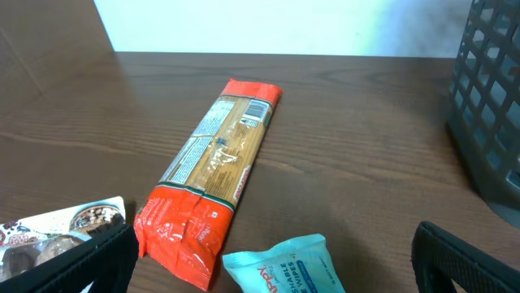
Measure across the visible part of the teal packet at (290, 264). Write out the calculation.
Physical span ≈ 7.9 cm
Endpoints: (224, 266), (331, 263)
Span in pixels = √((331 - 224)² + (266 - 263)²) = 107 px
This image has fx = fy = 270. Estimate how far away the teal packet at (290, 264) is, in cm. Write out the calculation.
Depth = focal length · physical span / span in pixels = 270 · 7.9 / 107 = 19.9 cm
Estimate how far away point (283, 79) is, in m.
0.486
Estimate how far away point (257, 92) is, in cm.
39.9
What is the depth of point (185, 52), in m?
0.631
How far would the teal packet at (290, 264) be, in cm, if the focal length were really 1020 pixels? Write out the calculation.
Depth = focal length · physical span / span in pixels = 1020 · 7.9 / 107 = 75.3 cm
